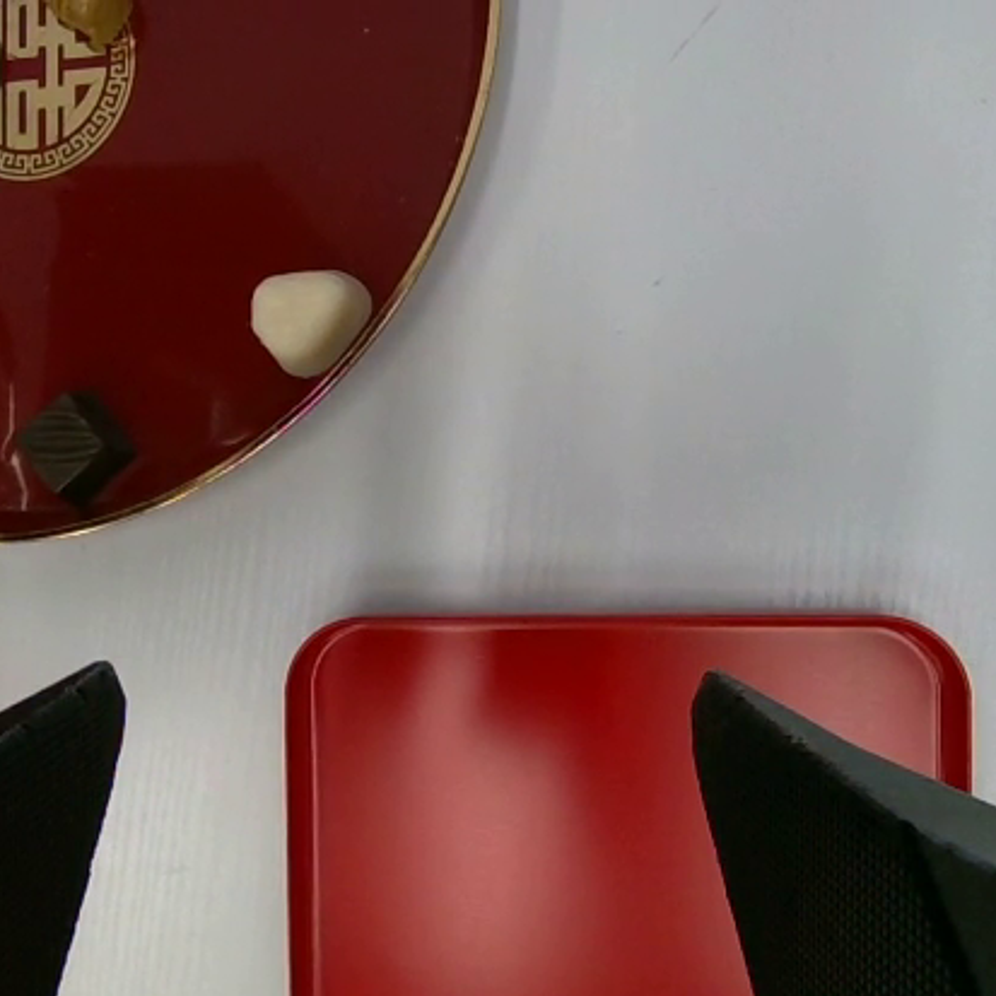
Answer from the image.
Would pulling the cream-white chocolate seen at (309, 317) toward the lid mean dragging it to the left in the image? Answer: no
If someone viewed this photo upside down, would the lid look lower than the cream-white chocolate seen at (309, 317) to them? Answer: no
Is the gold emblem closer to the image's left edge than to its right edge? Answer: yes
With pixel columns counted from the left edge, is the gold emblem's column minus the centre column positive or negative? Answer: negative
